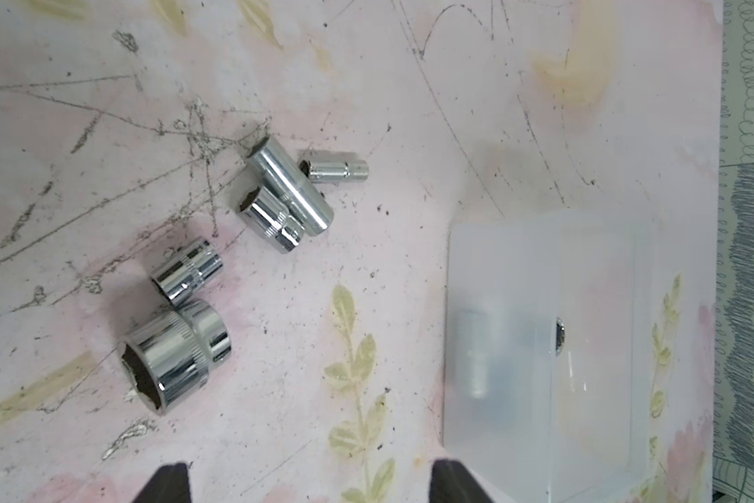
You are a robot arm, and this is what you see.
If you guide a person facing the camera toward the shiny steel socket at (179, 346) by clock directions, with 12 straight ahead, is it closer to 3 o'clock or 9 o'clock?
3 o'clock
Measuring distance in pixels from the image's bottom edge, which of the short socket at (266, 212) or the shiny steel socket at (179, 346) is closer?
the shiny steel socket
